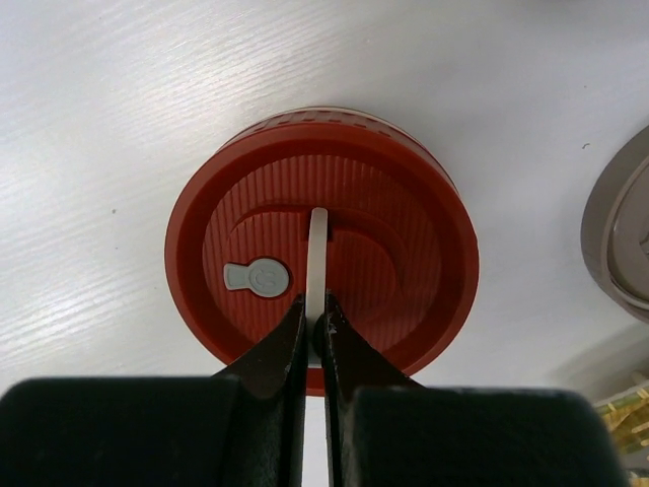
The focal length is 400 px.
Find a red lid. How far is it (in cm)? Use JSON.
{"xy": [402, 253], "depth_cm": 14.2}
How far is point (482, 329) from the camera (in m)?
0.23
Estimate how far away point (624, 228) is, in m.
0.19
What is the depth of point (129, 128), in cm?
18.9
